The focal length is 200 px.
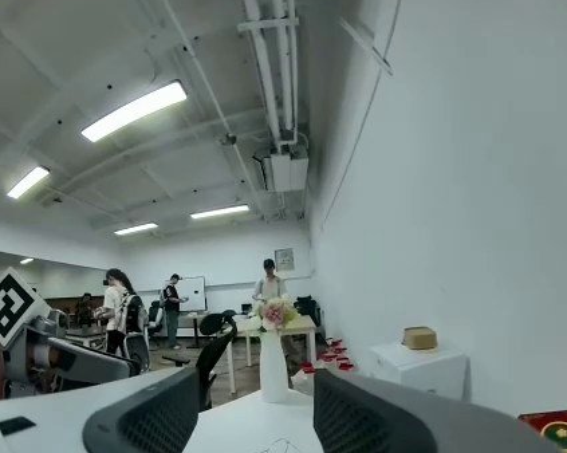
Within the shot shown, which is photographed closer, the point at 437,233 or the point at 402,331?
the point at 437,233

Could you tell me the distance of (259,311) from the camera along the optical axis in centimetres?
59.6

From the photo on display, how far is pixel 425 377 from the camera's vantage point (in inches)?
19.46

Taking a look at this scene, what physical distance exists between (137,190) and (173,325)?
3.334 m

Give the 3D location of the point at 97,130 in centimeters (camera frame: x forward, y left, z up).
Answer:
(164.5, 195.7, 117.6)

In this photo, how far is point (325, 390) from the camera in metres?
0.070

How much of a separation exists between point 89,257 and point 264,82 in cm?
599.8

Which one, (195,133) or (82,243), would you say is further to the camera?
(82,243)

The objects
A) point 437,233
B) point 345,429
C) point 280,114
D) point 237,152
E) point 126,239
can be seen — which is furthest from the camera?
point 126,239

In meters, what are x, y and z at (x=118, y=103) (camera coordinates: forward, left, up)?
(2.237, 2.254, 1.916)

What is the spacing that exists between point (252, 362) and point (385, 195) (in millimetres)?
3070

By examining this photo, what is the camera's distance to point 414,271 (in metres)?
0.958

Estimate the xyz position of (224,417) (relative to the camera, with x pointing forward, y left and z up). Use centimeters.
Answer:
(40.4, 15.6, -54.3)

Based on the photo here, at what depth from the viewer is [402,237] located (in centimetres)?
108.3

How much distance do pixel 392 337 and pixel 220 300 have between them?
15.738ft

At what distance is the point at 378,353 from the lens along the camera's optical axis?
2.235 ft

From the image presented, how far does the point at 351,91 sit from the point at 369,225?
3.480 feet

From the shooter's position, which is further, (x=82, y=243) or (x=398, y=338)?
(x=82, y=243)

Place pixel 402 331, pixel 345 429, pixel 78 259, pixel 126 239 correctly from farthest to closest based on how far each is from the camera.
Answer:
pixel 126 239
pixel 78 259
pixel 402 331
pixel 345 429

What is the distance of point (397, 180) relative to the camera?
1.103 meters

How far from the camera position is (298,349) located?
3.026m

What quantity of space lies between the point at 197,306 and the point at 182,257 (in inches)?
58.02

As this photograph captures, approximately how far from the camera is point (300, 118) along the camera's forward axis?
3039 mm
